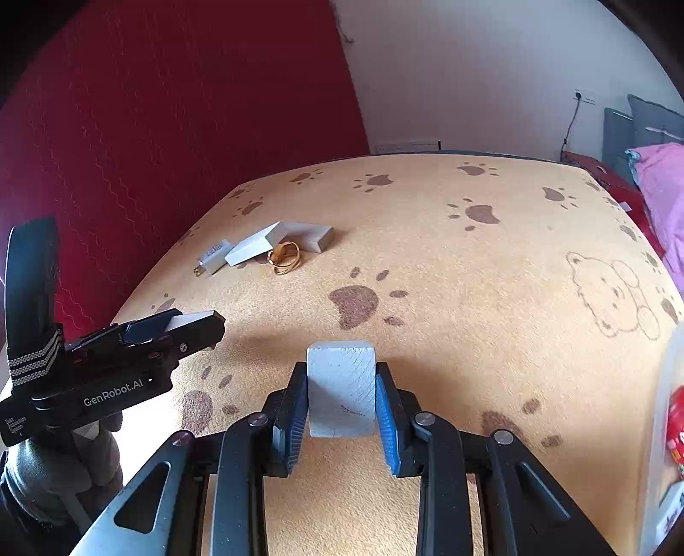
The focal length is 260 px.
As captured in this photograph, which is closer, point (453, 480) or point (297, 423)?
point (453, 480)

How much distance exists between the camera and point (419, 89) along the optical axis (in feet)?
3.54

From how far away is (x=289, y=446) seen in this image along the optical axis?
2.81 inches

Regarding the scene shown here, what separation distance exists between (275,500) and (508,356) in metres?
0.17

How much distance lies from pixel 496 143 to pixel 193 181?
1522mm

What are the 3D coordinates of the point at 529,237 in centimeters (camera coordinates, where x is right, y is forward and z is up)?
(18.4, 20.9, 6.4)

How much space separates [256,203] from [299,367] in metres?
0.39

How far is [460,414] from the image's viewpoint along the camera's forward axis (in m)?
0.13

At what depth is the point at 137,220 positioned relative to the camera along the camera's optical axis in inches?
14.05

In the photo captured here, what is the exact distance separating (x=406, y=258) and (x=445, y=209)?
0.10 metres

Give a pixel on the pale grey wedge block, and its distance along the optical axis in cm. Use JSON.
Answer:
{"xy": [340, 388], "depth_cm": 10.9}

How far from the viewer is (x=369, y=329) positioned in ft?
0.61

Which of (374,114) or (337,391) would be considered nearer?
(337,391)

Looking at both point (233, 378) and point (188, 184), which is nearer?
point (233, 378)

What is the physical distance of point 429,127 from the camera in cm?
123.8

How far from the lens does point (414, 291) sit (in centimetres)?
19.9

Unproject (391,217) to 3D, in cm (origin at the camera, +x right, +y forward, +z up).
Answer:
(5.4, 27.9, 9.4)

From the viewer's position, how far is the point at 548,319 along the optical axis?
5.87 inches
